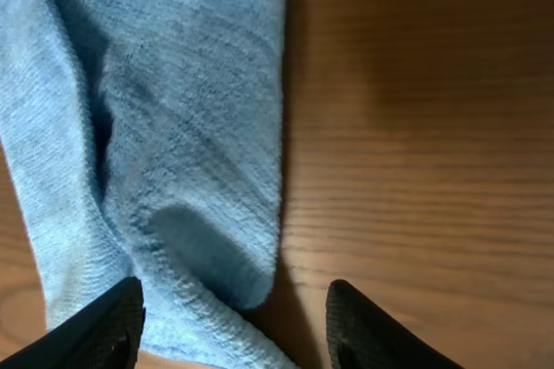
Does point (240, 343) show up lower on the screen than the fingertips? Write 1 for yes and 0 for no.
1
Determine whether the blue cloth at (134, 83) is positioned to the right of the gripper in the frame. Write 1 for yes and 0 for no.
0
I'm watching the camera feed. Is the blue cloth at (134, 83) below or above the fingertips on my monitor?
above
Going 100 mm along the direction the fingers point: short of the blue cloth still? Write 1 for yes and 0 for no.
0
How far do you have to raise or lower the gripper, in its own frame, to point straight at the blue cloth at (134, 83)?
up by 51 mm
